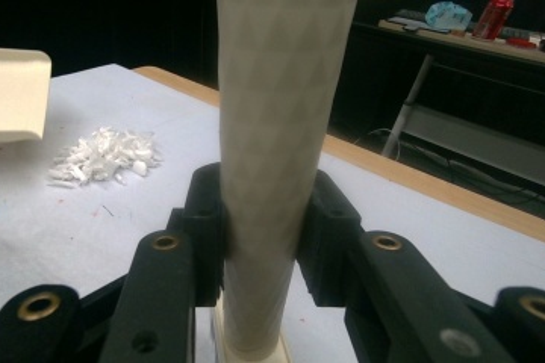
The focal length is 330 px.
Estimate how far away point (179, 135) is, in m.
0.484
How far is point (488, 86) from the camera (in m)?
1.340
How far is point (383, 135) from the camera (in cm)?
171.7
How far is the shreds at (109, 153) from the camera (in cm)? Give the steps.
Physical span ≈ 12.7 cm
Edge pixels: (51, 163), (155, 146)
Span in pixels = √((155 − 51)² + (163 − 146)²) = 105 px
Distance = focal length × physical span ÷ span in pixels = 330 × 12.7 ÷ 105 = 39.9 cm
